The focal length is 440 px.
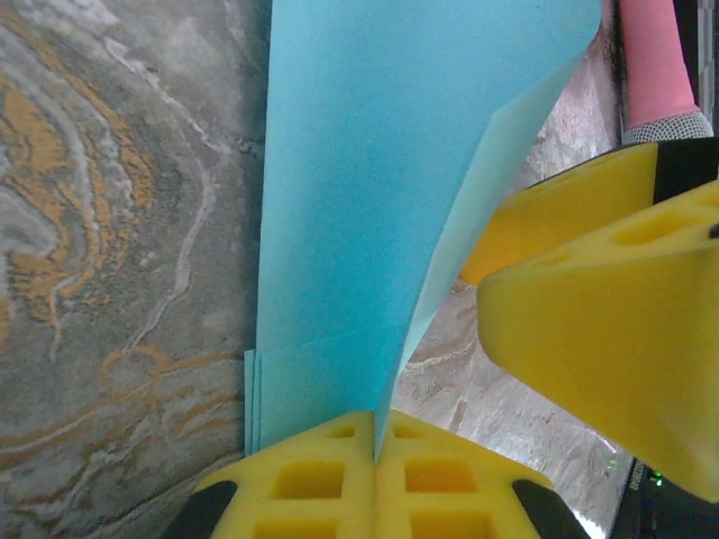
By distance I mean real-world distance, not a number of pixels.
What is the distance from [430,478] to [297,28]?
85mm

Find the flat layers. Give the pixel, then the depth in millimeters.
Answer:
[360,168], 97 millimeters

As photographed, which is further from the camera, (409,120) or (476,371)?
(476,371)

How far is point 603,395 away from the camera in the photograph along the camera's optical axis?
0.063 meters

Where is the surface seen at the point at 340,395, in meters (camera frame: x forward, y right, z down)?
(0.095, -0.005, 0.027)

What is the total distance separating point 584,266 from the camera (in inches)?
2.42

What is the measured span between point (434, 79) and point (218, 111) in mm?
60

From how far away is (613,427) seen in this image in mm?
63

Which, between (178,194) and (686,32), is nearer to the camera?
(178,194)

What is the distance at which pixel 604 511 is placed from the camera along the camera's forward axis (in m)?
0.287

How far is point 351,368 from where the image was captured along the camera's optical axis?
97 millimetres

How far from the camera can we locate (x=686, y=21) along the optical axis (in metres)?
0.274

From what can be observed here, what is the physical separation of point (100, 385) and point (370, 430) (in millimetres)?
44

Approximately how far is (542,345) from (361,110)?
6.1cm

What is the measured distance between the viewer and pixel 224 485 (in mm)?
62

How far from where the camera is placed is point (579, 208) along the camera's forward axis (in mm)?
125

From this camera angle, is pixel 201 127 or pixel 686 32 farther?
pixel 686 32

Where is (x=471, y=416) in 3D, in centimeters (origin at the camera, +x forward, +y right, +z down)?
(14.3, 3.5, 4.8)
